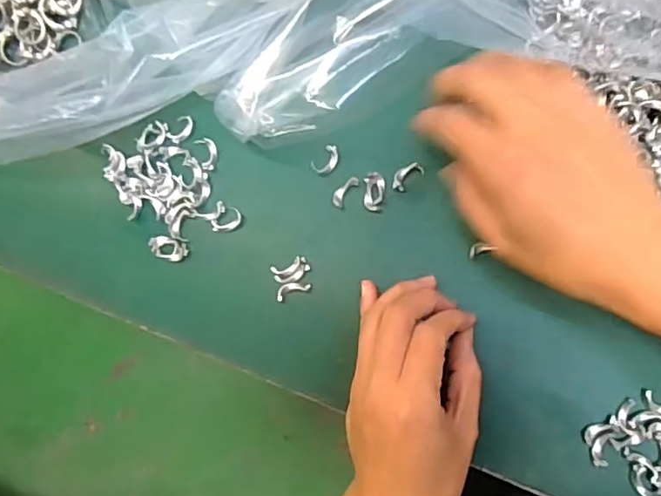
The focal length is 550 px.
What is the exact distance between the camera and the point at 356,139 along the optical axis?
0.32m

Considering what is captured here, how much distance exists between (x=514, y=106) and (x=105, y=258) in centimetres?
25.1

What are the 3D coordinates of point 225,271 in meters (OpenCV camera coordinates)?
(-0.063, 0.014, 0.328)

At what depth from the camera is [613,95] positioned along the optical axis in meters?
0.29

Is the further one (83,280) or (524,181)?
(83,280)

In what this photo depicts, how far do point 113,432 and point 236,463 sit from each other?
0.881 feet

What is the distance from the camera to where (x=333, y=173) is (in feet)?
1.07

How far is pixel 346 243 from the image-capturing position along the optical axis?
32.4 cm

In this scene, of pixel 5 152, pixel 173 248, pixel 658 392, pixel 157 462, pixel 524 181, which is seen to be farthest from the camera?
pixel 157 462

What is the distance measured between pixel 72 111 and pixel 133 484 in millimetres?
961

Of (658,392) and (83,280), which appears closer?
(658,392)

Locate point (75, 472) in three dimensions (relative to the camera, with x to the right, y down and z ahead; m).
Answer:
(-0.504, 0.444, 1.076)

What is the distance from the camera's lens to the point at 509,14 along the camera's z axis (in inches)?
12.19

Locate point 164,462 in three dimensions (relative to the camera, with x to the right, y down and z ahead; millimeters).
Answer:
(-309, 399, 1011)

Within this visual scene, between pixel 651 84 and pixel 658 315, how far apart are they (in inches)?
5.33

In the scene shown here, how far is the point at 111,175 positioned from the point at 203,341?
0.12 m

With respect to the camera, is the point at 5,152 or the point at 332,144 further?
the point at 332,144

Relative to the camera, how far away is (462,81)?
258mm

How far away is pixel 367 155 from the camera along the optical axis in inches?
12.66

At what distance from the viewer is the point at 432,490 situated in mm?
265

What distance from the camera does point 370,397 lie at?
0.869 feet

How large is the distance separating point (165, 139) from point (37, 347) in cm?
91.2

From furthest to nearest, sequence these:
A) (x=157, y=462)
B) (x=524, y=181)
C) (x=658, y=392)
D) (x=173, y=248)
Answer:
(x=157, y=462) > (x=173, y=248) > (x=658, y=392) > (x=524, y=181)
